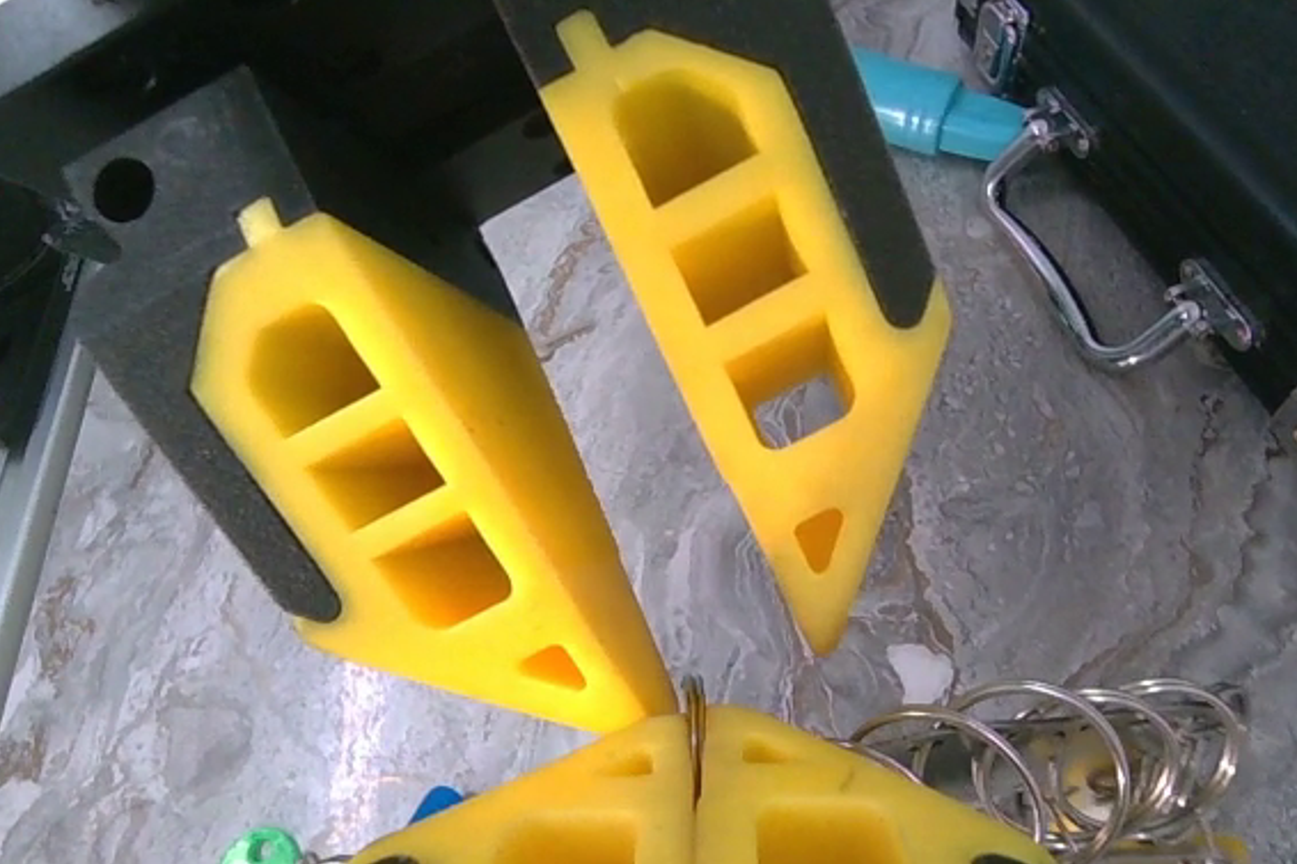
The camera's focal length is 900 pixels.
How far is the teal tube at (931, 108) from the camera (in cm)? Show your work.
Physical span ≈ 3.2 cm
Endpoints: (919, 153), (942, 71)
Span in pixels = sqrt((942 - 919)^2 + (153 - 71)^2) = 85 px
Depth = focal length * physical span / span in pixels = 900 * 3.2 / 85 = 33.9 cm
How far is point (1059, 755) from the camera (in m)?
0.241
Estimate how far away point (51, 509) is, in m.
0.334
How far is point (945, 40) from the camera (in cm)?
41.3
